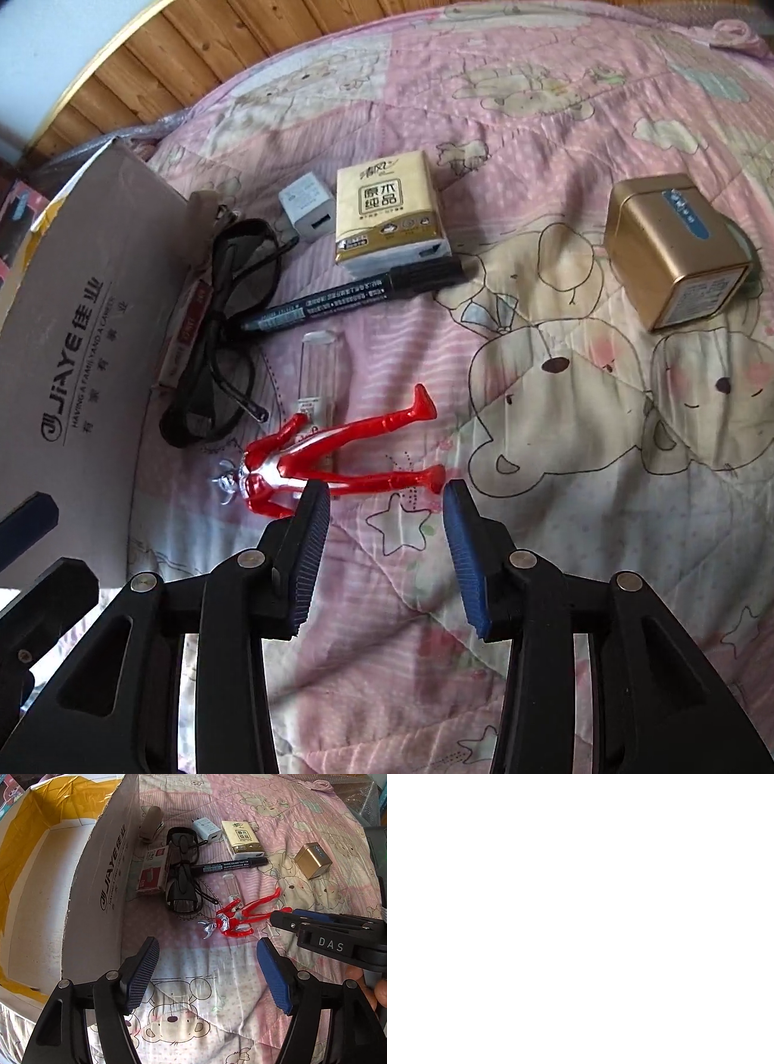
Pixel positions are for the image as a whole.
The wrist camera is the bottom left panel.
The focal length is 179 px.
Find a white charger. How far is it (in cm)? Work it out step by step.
Pixel: (206, 829)
Edges: (194, 820), (219, 841)
Apparent span = √((219 - 194)² + (841 - 820)²) = 33 px
Physical span ≈ 5.6 cm
Distance from the camera = focal length × physical span / apparent span = 179 × 5.6 / 33 = 30.4 cm
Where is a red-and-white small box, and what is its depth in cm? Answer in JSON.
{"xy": [153, 871], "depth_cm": 22.7}
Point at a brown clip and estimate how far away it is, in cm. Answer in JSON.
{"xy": [150, 824], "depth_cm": 25.8}
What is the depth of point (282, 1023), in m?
0.170
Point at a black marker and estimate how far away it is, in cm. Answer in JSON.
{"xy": [231, 864], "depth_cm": 26.5}
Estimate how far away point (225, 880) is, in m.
0.259
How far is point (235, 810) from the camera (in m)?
0.357
